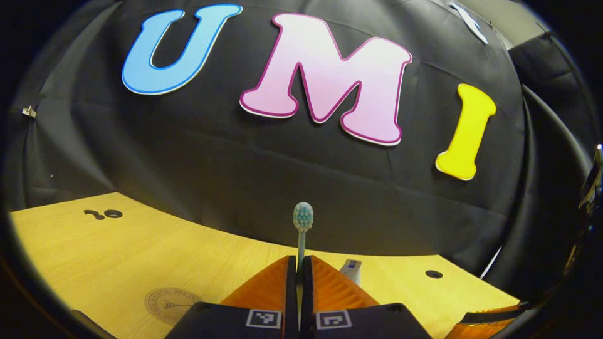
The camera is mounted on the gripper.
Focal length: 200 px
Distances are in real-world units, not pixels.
Between the spot at pixel (432, 136) and the spot at pixel (472, 155), the distance is 17.0 centimetres.
The 3D distance between the spot at pixel (259, 114) and the spot at pixel (390, 46) comes to 37.9 centimetres.
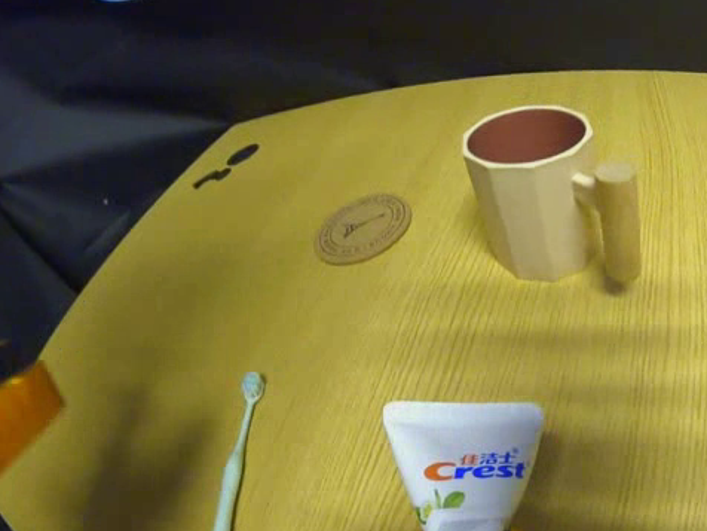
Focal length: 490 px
Between the spot at pixel (551, 220) and the spot at pixel (676, 390), the distance is 12.9 centimetres.
The 3D distance between the spot at pixel (633, 234) and the spot at pixel (113, 159) comes to 90.7 centimetres.
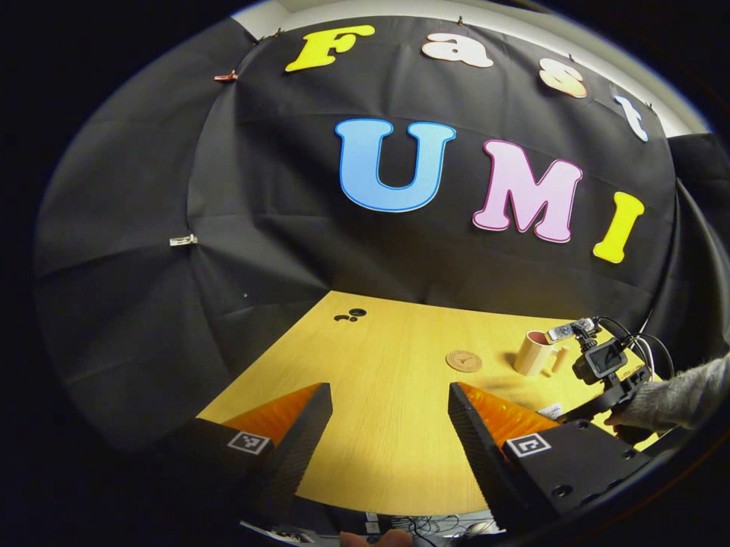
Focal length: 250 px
Between the spot at pixel (408, 422) and the spot at pixel (248, 404), the distance is 29.0 centimetres.
The 3D distance between the spot at pixel (221, 167) and the spot at pixel (242, 206) comes to 16.9 centimetres.
